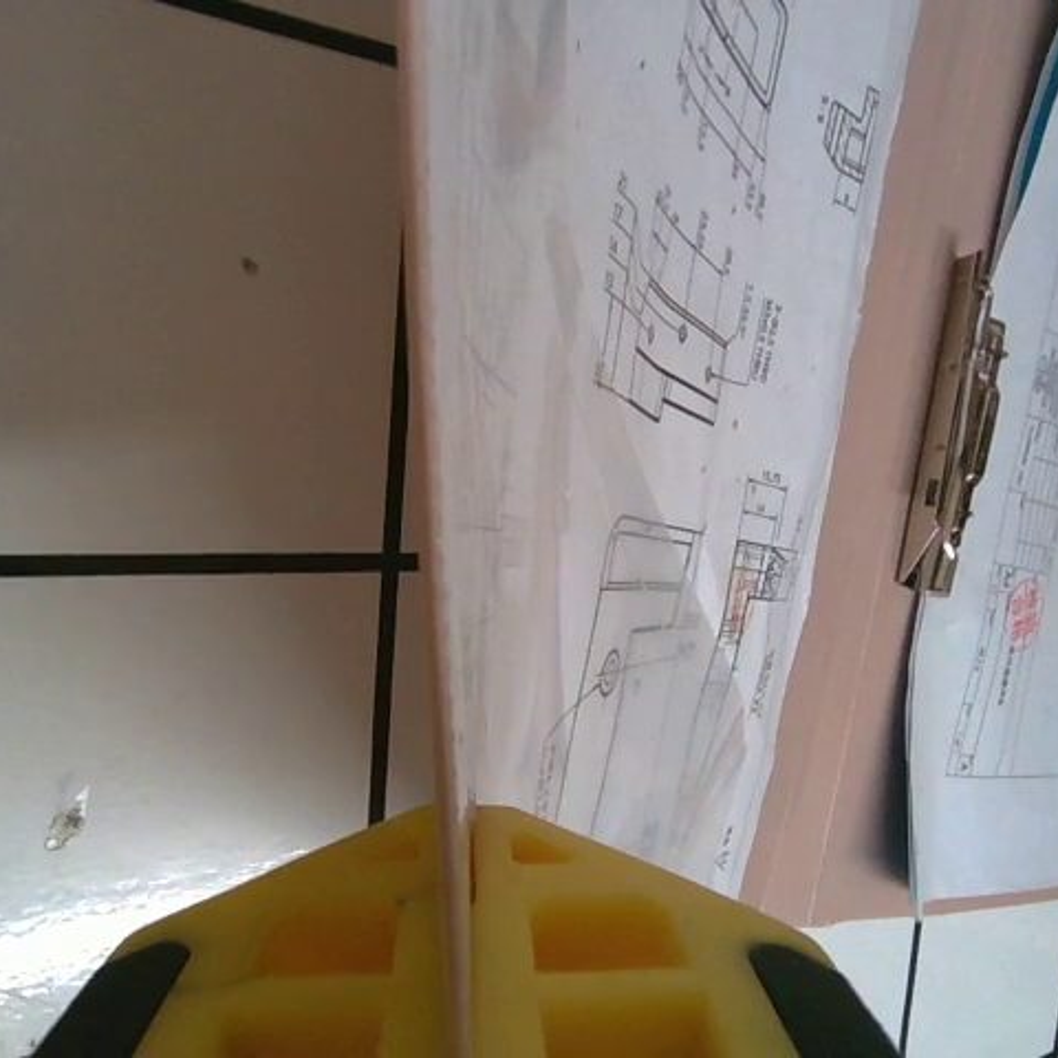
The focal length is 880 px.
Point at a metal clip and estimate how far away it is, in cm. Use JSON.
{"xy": [962, 419], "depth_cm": 25.7}
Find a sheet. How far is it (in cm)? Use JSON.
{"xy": [1034, 660], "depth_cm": 29.5}
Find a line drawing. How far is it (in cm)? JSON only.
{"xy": [666, 336], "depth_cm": 19.0}
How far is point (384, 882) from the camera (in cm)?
7.3
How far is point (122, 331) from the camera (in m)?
0.153
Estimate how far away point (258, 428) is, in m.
0.166
